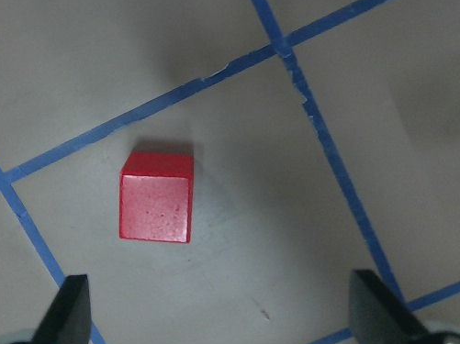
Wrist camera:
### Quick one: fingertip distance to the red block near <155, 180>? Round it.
The red block near <155, 180> is 0.12 m away.

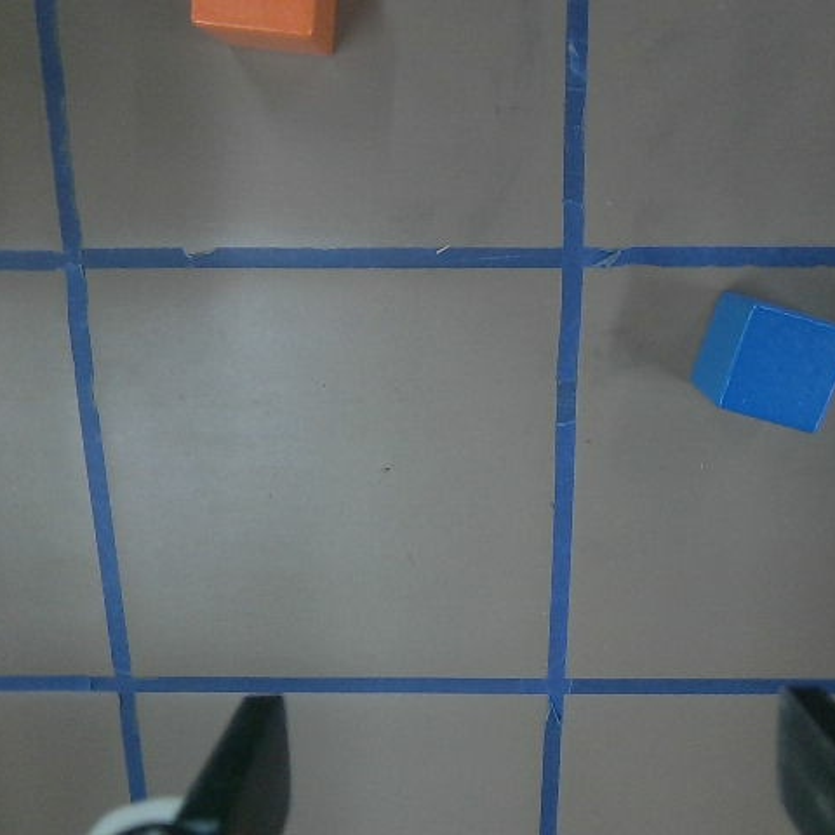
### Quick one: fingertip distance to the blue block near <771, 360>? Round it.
The blue block near <771, 360> is 0.24 m away.

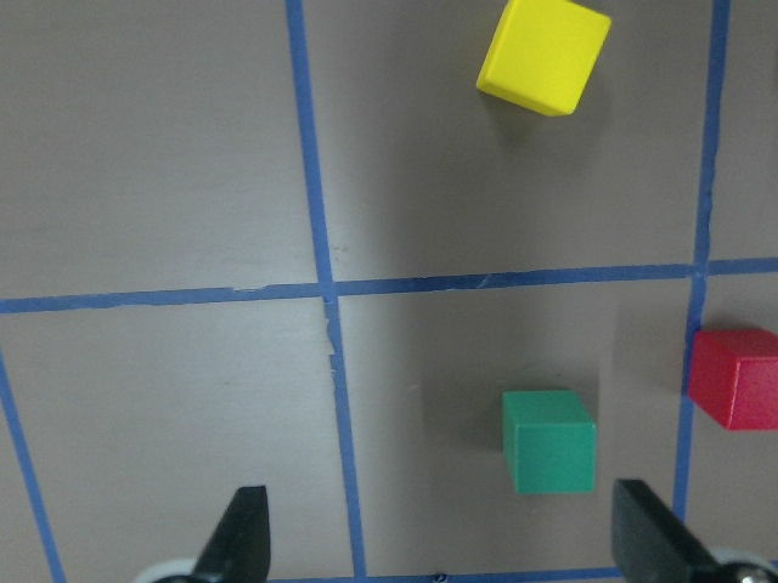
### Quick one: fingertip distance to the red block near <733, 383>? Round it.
The red block near <733, 383> is 0.26 m away.

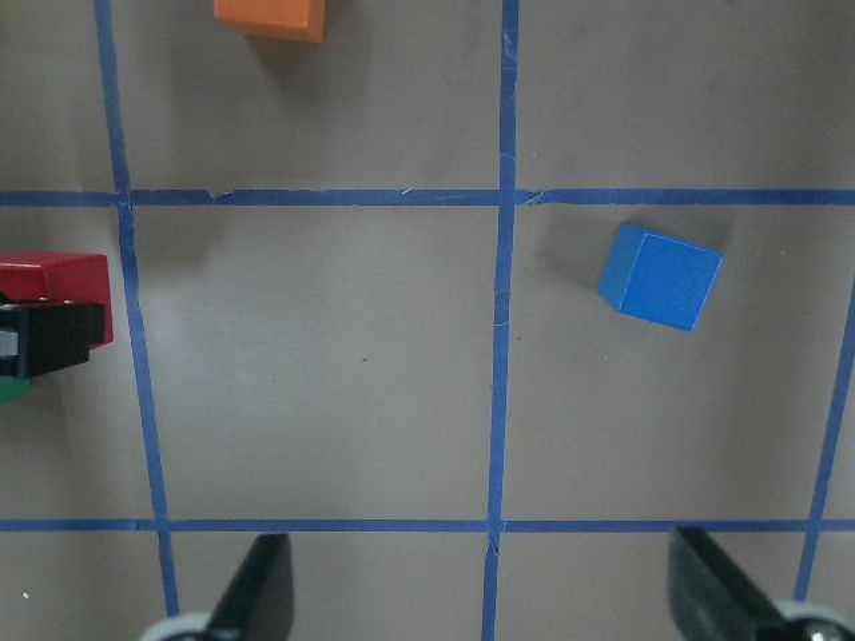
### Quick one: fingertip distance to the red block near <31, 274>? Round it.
The red block near <31, 274> is 0.26 m away.

